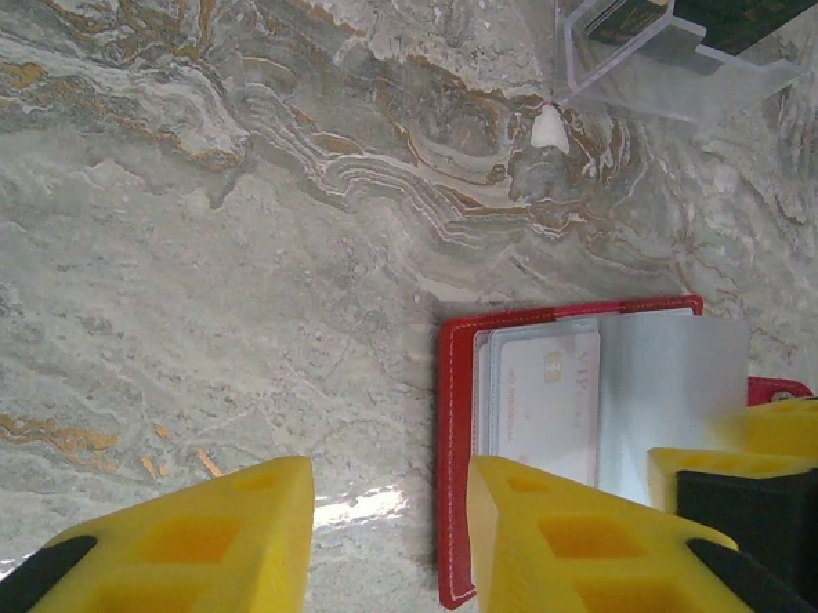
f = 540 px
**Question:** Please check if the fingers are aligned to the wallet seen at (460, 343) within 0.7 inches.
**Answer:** no

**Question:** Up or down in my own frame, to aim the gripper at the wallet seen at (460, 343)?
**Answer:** down

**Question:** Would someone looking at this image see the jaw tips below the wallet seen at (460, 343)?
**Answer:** yes

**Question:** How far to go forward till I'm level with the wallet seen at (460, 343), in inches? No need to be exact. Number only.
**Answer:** 4

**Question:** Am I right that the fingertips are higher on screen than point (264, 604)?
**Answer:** yes

